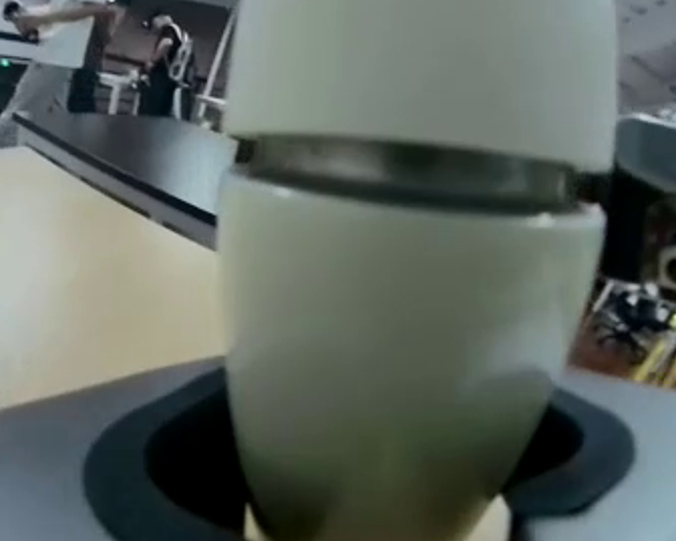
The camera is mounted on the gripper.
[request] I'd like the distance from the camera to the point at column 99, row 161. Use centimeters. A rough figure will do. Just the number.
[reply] 55
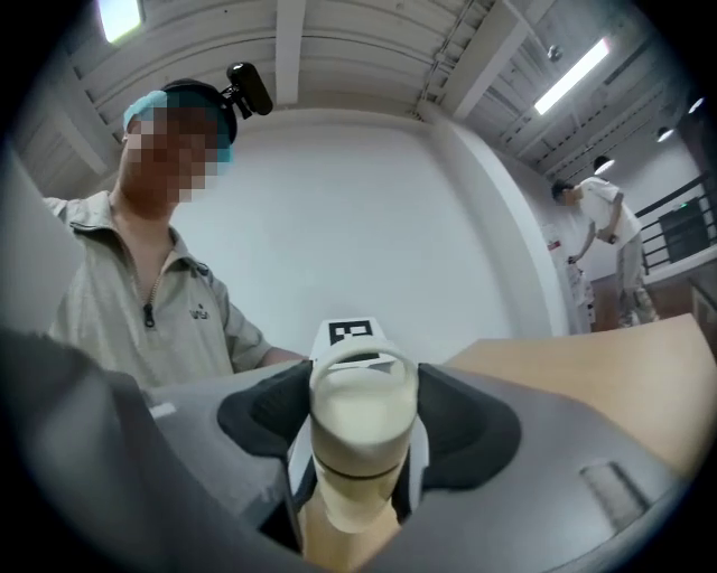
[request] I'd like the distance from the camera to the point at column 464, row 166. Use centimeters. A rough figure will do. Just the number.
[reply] 109
